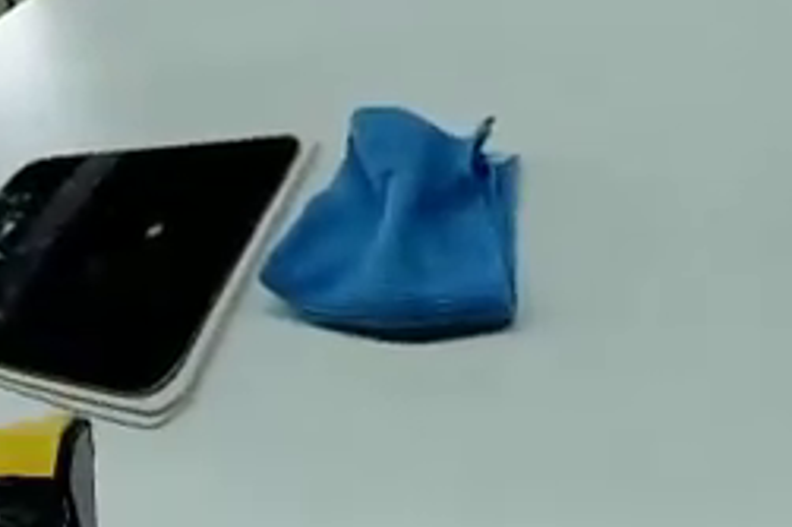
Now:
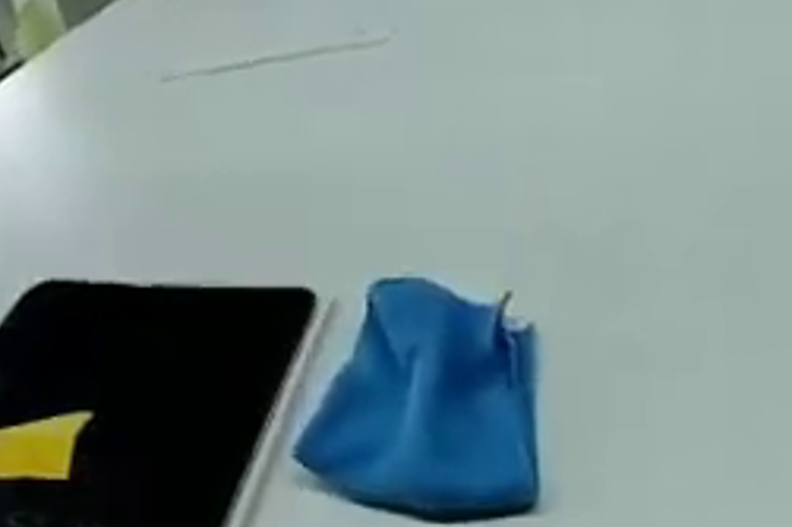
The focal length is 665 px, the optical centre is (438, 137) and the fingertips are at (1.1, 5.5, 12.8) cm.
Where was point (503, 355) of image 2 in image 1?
[481, 179]
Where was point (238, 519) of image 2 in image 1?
[199, 348]
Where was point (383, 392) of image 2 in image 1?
[355, 216]
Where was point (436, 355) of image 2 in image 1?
[412, 179]
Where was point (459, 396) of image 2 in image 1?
[433, 216]
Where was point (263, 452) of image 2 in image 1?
[231, 286]
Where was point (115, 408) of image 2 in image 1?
[91, 261]
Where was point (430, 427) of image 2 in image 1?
[402, 246]
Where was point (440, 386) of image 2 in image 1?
[414, 208]
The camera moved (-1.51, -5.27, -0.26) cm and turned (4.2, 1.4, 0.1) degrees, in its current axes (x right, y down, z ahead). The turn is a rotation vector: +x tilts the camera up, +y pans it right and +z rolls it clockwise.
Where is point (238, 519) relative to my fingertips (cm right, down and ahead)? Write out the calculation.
Match in image 1: (199, 348)
Lens distortion: too large to triangulate
Estimated depth ≈ 21.5 cm
Right of the camera ≈ -7.6 cm
Down from the camera ≈ 14.6 cm
From the fingertips = (right, down, depth) - fingertips = (-7.6, 14.6, 21.5) - (1.1, 5.5, 12.8) = (-8.7, 9.1, 8.7) cm
Would closing now pinch that exact spot? no
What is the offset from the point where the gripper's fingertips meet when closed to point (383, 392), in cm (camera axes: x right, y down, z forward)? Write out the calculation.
Match in image 1: (355, 216)
Lens distortion: too large to triangulate
Estimated depth ≈ 24.9 cm
Right of the camera ≈ -2.2 cm
Down from the camera ≈ 10.1 cm
From the fingertips = (right, down, depth) - fingertips = (-2.2, 10.1, 24.9) - (1.1, 5.5, 12.8) = (-3.3, 4.6, 12.1) cm
Would closing now pinch that exact spot? no
